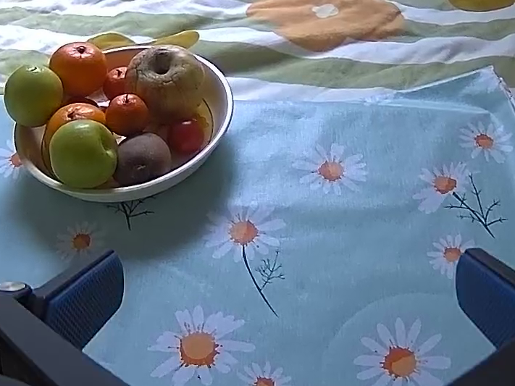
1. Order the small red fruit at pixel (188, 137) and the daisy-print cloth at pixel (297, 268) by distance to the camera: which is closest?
daisy-print cloth
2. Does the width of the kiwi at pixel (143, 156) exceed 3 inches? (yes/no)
no
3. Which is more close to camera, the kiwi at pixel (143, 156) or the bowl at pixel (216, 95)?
kiwi
